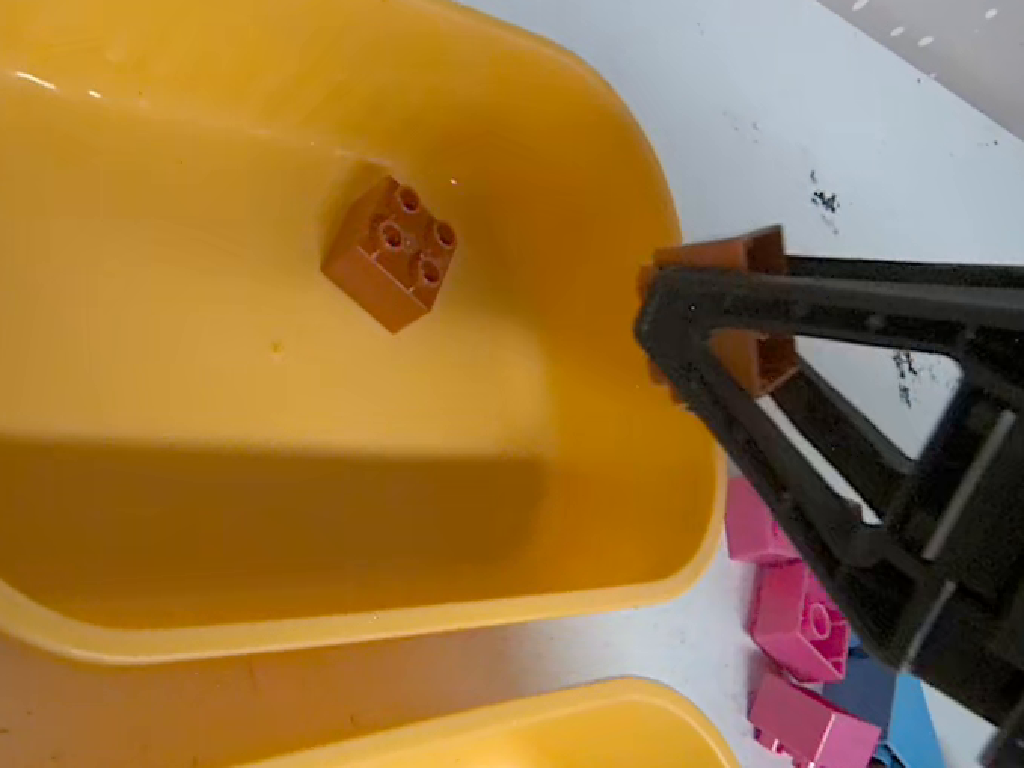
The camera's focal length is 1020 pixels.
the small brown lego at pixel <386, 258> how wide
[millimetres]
37

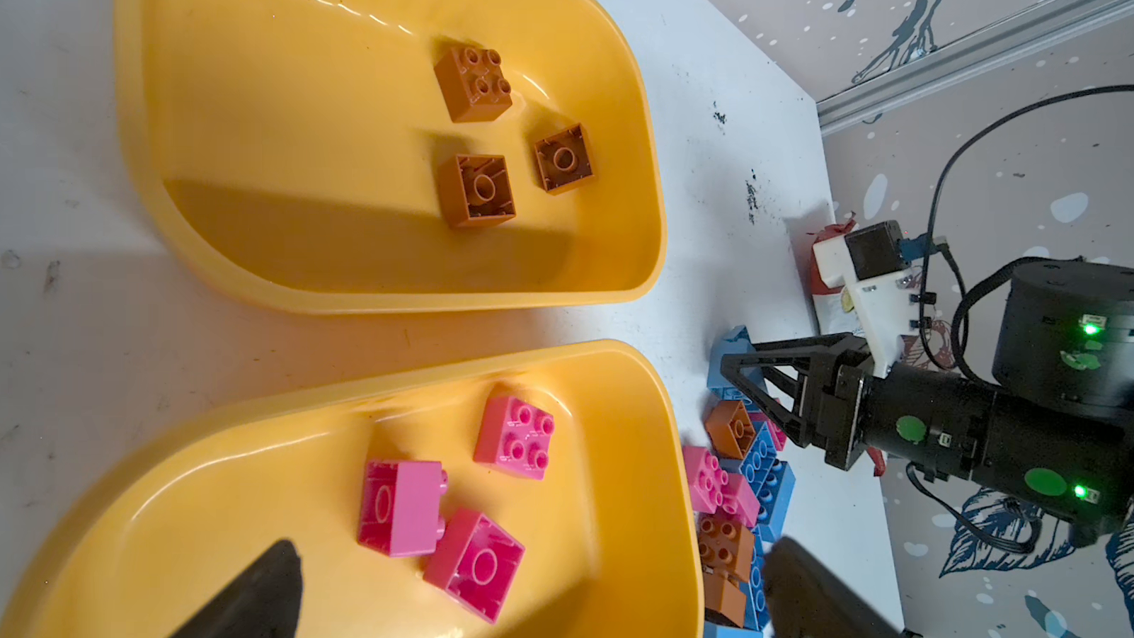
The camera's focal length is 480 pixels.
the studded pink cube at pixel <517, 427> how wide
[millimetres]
37

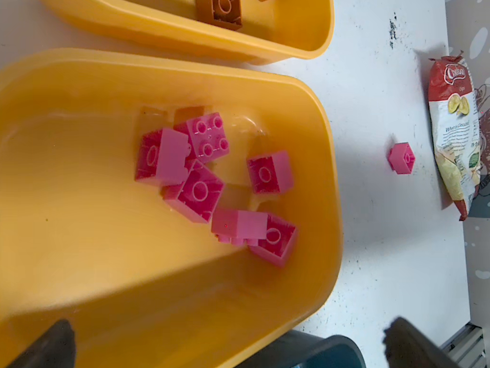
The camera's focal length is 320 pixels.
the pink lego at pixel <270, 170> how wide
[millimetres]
38

